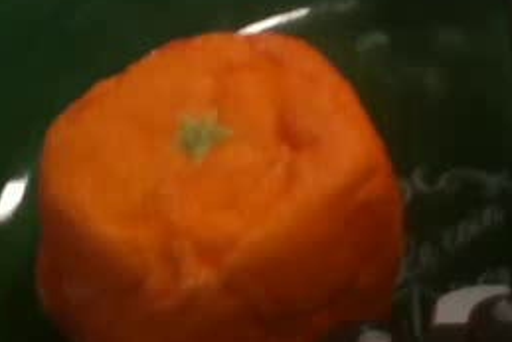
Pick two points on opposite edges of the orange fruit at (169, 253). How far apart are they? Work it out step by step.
Physical size ≈ 6.4 cm
Edges: (64, 333), (364, 107)
Apparent size = √((364 - 64)² + (333 - 107)²) = 376 px
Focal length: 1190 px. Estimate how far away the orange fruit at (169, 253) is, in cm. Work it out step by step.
Depth = focal length × physical size / apparent size = 1190 × 6.4 / 376 = 20.3 cm
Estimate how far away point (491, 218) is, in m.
0.244
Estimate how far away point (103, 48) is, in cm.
24.9
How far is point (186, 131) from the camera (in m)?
0.194
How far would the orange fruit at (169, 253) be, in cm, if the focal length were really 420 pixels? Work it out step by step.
Depth = focal length × physical size / apparent size = 420 × 6.4 / 376 = 7.1 cm
